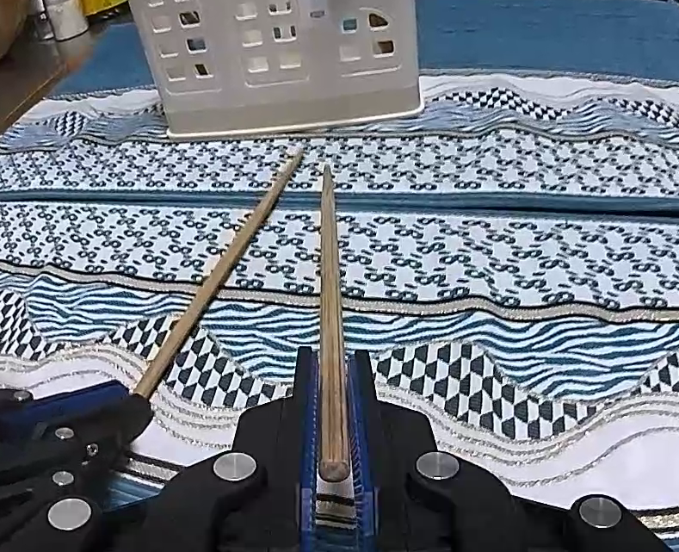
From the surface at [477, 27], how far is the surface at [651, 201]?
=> Roughly 27.2 centimetres
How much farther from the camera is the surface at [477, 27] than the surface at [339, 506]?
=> Roughly 26.5 centimetres
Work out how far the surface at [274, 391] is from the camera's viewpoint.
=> Roughly 22.1 centimetres
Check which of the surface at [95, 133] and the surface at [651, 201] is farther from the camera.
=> The surface at [95, 133]
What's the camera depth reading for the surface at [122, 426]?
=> Roughly 19.3 centimetres
